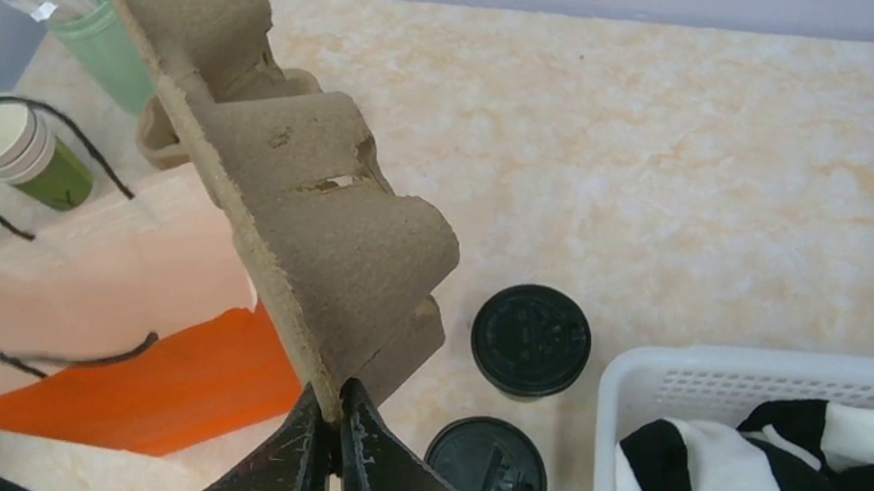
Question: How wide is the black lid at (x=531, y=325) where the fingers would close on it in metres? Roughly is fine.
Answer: 0.09 m

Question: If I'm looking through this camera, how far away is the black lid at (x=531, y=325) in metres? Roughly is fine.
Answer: 0.45 m

